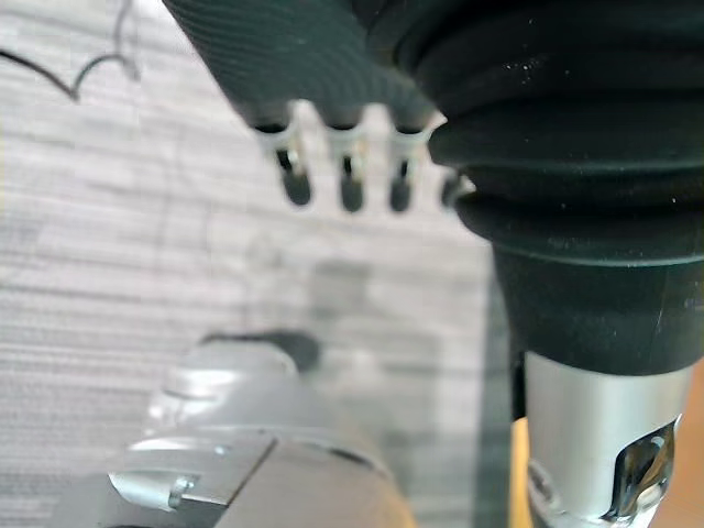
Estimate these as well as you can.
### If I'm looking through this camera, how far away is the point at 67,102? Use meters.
about 0.524 meters

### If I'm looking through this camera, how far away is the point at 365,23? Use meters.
about 0.069 meters

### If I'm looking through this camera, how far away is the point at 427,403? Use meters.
about 0.629 meters

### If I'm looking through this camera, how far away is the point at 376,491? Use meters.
about 0.145 meters

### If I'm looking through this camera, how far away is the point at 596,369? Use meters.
about 0.065 meters

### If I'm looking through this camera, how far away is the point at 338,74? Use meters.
about 0.091 meters

